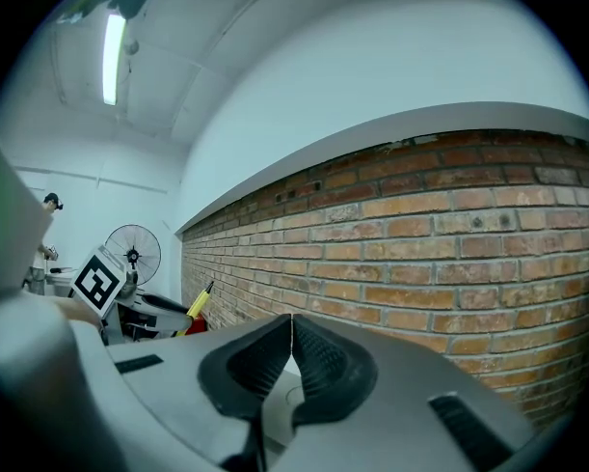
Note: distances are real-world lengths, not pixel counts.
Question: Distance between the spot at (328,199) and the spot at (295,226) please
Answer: 15.6 cm.

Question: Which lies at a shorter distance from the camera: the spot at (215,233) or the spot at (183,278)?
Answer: The spot at (215,233).

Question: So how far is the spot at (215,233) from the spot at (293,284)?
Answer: 81.8 cm.

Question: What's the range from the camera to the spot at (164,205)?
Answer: 183.6 cm.

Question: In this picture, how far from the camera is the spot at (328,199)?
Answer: 46.2 cm.

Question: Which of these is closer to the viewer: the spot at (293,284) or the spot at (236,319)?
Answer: The spot at (293,284).

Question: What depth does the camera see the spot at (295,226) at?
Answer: 53.8 cm.

